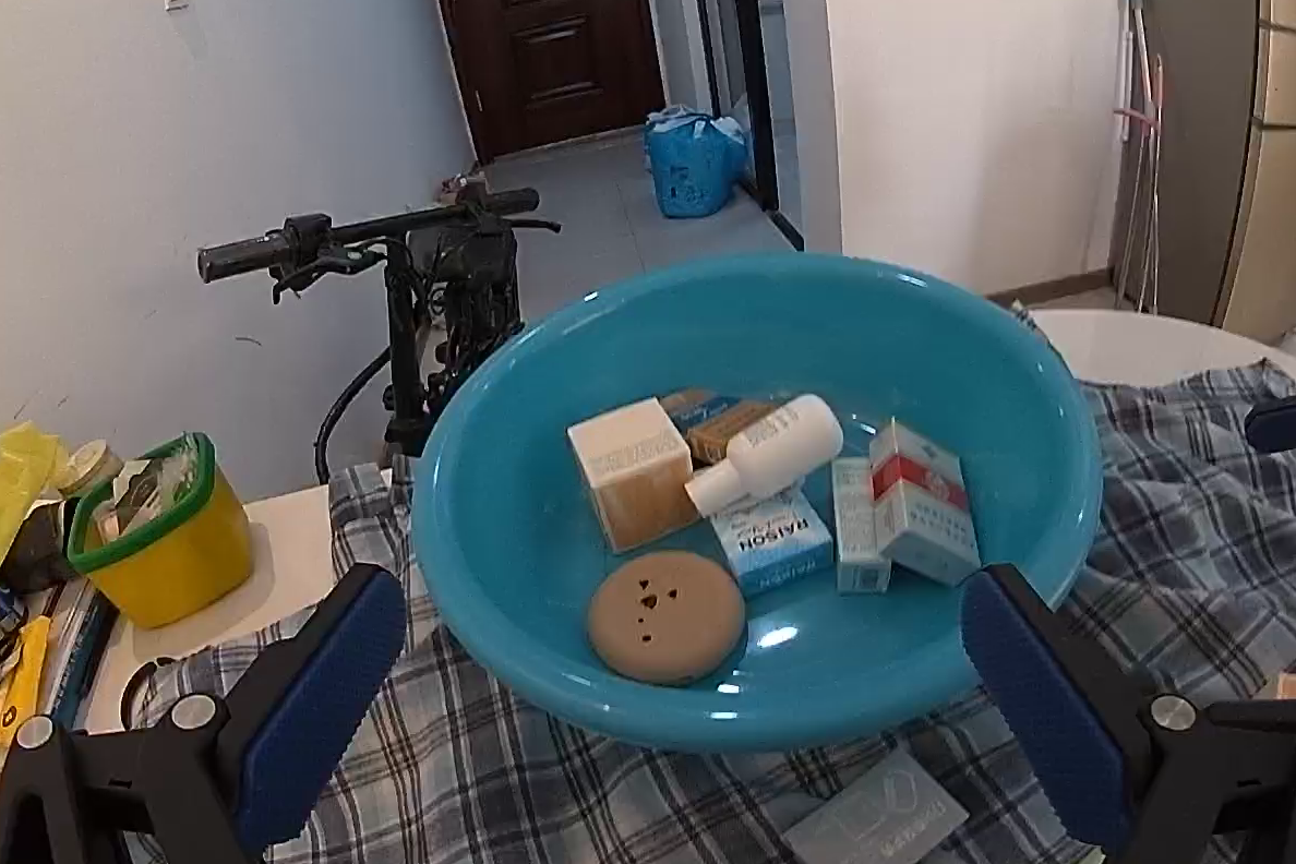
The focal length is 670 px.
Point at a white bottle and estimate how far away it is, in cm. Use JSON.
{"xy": [768, 451], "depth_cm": 35.8}
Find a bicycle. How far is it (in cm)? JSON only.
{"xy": [426, 290], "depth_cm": 75.2}
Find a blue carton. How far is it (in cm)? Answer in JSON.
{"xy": [775, 542], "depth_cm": 35.1}
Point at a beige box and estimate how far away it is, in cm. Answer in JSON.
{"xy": [633, 471], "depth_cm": 36.2}
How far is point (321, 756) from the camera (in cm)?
7.1
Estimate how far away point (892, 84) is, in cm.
142.3
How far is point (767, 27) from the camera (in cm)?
230.4
